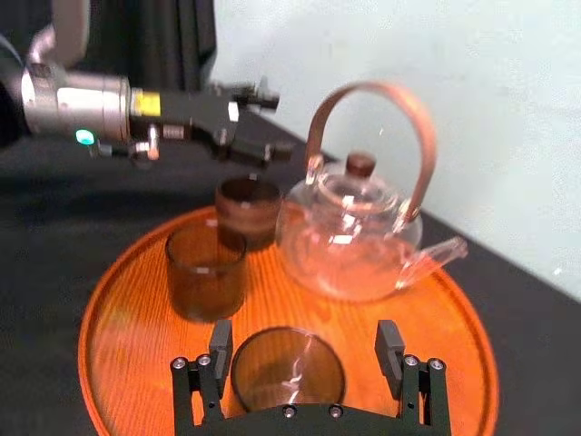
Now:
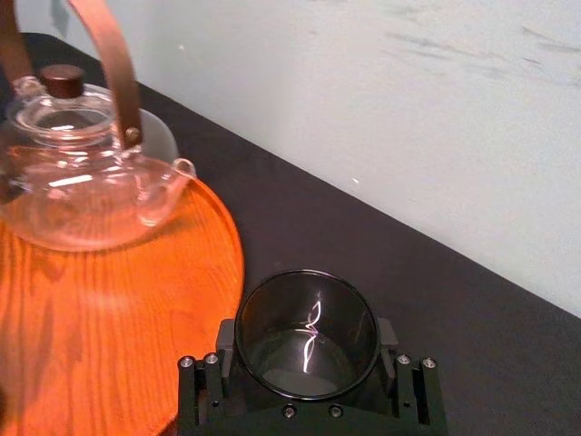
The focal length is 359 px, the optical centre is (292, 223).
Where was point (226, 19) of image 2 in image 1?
[437, 116]
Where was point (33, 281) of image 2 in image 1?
[309, 319]
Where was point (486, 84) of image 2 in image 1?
out of view
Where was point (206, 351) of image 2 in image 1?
[470, 410]
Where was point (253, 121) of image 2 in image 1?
[444, 201]
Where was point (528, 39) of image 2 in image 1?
out of view
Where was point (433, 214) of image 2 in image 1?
out of view
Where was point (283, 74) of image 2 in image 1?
[490, 166]
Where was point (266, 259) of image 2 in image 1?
[491, 333]
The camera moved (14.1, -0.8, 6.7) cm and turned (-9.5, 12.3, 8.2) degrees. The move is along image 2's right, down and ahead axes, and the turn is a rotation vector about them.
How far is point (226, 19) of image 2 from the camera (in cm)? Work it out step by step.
In image 1: (437, 116)
Lens distortion: small
Without the rotation = (437, 116) rotated by (9.5, -12.3, -8.2) degrees = (339, 41)
Shift in x = 339 − 226 = 113 px
Pixels from centre = 339 − 292 = 47 px
Depth = (focal length × move right − pixels from centre × move ahead) ÷ shift = (359 × 14.1 − 47 × 6.7) ÷ 113 = (5061.9 − 314.9) ÷ 113 = 4747 ÷ 113 = 42.0 cm
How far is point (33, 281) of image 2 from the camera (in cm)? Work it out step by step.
In image 1: (309, 319)
Lens distortion: small
Without the rotation = (309, 319) rotated by (9.5, -12.3, -8.2) degrees = (241, 260)
Shift in x = 241 − 33 = 208 px
Pixels from centre = 241 − 292 = -51 px
Depth = (focal length × move right − pixels from centre × move ahead) ÷ shift = (359 × 14.1 − (-51) × 6.7) ÷ 208 = (5061.9 − (-341.7)) ÷ 208 = 5403.6 ÷ 208 = 26.0 cm
